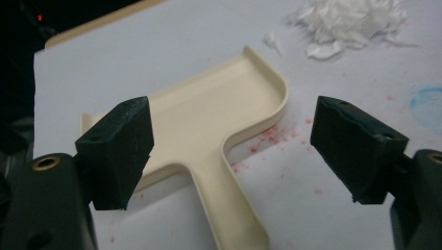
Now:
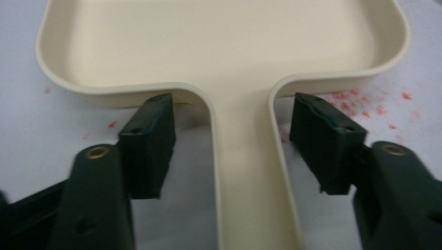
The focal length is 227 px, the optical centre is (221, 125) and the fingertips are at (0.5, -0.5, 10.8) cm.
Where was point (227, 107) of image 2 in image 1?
[199, 165]
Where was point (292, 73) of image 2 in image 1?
[231, 129]
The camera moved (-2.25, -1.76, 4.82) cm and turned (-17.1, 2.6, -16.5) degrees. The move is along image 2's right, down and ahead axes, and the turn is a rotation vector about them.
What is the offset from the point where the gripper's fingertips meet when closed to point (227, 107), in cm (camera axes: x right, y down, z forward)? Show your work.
Same point in image 1: (199, 165)
Lens distortion: small
Without the rotation = (199, 165) rotated by (17.1, -2.6, 16.5) degrees = (188, 88)
Shift in x = 188 - 227 = -39 px
Pixels from centre = 188 - 221 = -33 px
Depth = (focal length * move right - pixels from centre * move ahead) / shift = (227 * (-2.25) - (-33) * 4.82) / (-39) = (-510.75 - (-159.06)) / (-39) = -351.69 / (-39) = 9.0 cm
Right of the camera = (x - centre x) * depth / focal length = (227 - 221) * 9.0 / 227 = 0.2 cm
Down from the camera = (y - centre y) * depth / focal length = (107 - 125) * 9.0 / 227 = -0.7 cm
Offset = (right, down, depth) - fingertips = (0.2, -0.7, 9.0) - (0.5, -0.5, 10.8) = (-0.3, -0.2, -1.8) cm
Between the fingers? yes
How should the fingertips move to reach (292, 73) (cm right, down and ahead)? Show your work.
Same point in image 1: (231, 129)
Lens distortion: small
Without the rotation = (231, 129) rotated by (17.1, -2.6, 16.5) degrees = (229, 62)
Shift in x = 229 - 292 = -63 px
Pixels from centre = 229 - 221 = 8 px
Depth = (focal length * move right - pixels from centre * move ahead) / shift = (227 * (-2.25) - 8 * 4.82) / (-63) = (-510.75 - 38.56) / (-63) = -549.31 / (-63) = 8.7 cm
Right of the camera = (x - centre x) * depth / focal length = (292 - 221) * 8.7 / 227 = 2.7 cm
Down from the camera = (y - centre y) * depth / focal length = (73 - 125) * 8.7 / 227 = -2.0 cm
Offset = (right, down, depth) - fingertips = (2.7, -2.0, 8.7) - (0.5, -0.5, 10.8) = (2.2, -1.5, -2.1) cm
Between the fingers? no
